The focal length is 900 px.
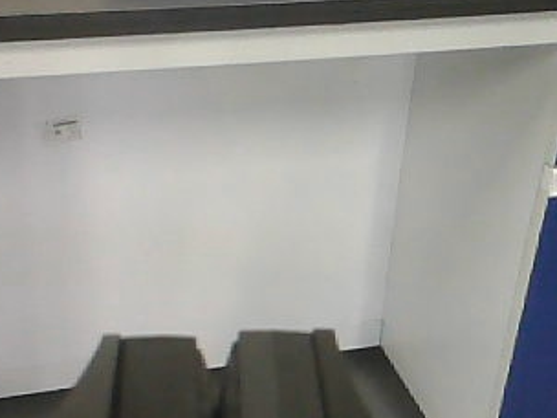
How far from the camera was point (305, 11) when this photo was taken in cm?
83.0

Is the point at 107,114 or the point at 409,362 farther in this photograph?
the point at 409,362

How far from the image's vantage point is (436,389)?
1386 mm

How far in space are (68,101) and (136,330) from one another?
0.406 m

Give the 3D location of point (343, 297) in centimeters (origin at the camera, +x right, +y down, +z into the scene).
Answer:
(10.6, 14.7, 150.7)

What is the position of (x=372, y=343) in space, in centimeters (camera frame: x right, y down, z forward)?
(16.0, 23.1, 157.5)

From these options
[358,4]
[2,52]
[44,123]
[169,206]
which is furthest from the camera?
[169,206]

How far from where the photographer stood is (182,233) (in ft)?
4.434

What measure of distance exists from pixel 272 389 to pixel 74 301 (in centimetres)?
129.7

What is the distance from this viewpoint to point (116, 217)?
1.303 meters

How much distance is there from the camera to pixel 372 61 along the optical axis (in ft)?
4.287

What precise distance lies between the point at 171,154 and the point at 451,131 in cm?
39.2

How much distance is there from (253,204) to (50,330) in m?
0.367

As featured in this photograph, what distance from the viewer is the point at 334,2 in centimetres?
83.3

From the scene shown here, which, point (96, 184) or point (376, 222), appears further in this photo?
point (376, 222)

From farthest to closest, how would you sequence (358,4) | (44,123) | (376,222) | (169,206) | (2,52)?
(376,222) → (169,206) → (44,123) → (358,4) → (2,52)

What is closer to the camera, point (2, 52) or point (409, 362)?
point (2, 52)

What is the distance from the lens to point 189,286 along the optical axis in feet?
4.602

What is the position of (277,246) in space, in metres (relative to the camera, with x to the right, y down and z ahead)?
(-0.003, 0.059, 1.416)

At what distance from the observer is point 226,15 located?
2.656 feet

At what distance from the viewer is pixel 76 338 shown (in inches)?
54.59

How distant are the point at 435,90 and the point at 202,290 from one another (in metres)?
0.471

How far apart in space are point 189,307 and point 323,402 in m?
1.337
